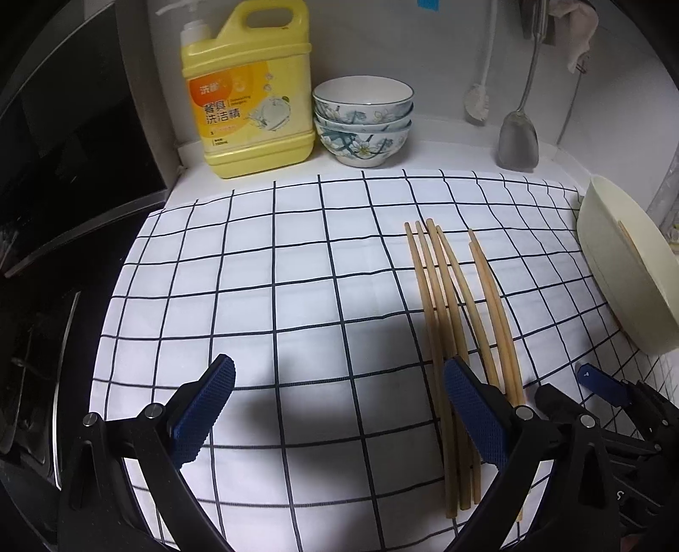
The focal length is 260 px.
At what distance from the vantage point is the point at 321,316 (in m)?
0.18

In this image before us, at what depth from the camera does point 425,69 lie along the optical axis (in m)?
0.27

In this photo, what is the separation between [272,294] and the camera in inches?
7.49

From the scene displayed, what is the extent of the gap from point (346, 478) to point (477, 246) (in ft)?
0.72

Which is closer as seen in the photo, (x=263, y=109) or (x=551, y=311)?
(x=551, y=311)

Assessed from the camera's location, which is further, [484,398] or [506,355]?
[506,355]

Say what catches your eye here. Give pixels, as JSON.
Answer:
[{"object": "dark stove", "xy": [51, 254]}]

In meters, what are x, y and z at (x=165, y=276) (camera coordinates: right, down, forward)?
(-0.156, -0.006, 0.196)

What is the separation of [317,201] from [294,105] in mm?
118

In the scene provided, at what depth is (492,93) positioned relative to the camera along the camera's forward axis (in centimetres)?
28.9

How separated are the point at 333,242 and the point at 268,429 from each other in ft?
0.50

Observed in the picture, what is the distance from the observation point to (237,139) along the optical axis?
0.24 meters

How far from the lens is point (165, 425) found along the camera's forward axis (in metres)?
0.06

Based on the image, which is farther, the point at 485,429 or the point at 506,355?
the point at 506,355

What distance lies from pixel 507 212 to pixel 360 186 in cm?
17.8

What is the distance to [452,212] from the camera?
246 mm

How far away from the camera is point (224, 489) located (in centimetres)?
10.9

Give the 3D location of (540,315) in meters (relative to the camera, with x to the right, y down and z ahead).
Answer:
(0.177, 0.028, 0.178)
